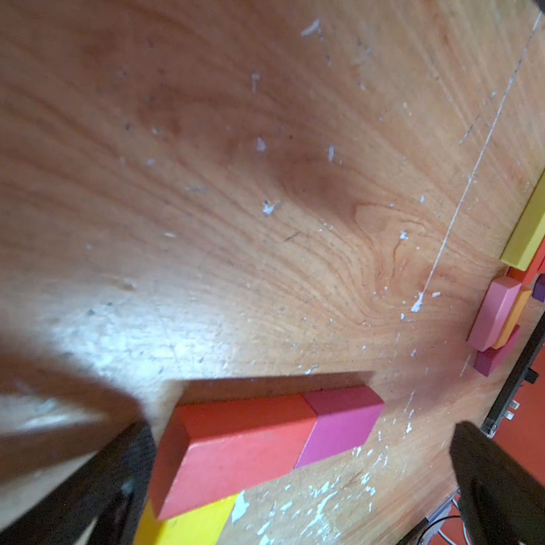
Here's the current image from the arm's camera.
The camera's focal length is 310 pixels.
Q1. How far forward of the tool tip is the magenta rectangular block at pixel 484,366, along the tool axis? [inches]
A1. 7.0

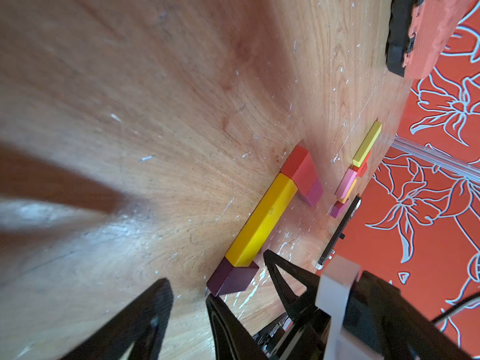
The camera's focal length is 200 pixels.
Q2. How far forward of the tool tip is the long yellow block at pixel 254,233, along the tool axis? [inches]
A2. 3.1

